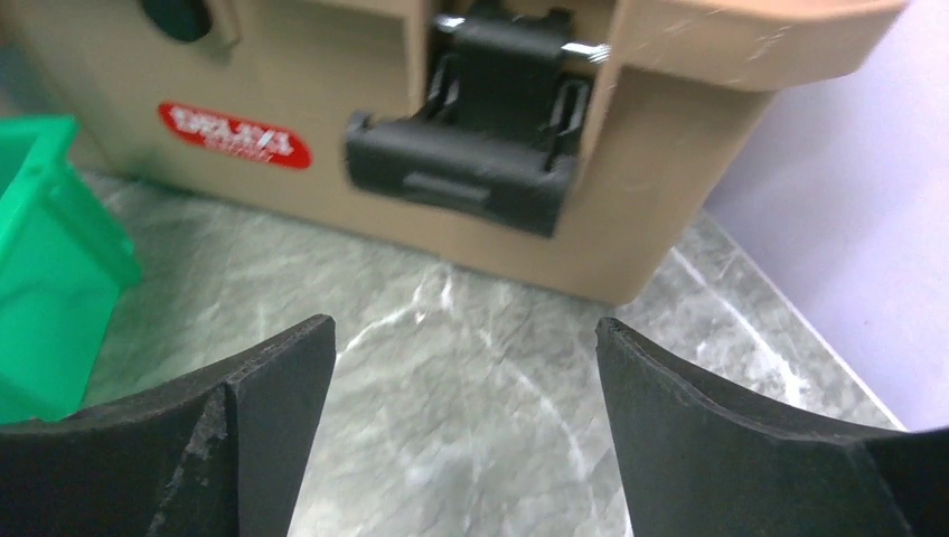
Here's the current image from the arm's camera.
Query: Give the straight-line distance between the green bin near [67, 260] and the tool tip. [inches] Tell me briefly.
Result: 7.0 inches.
